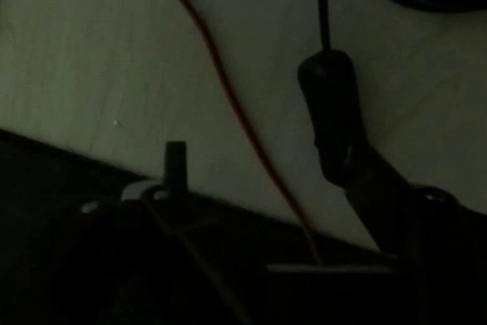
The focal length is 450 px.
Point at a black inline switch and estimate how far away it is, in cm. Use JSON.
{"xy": [327, 76], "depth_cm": 17.8}
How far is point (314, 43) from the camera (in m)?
0.19
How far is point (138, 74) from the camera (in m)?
0.19
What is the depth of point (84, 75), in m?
0.20
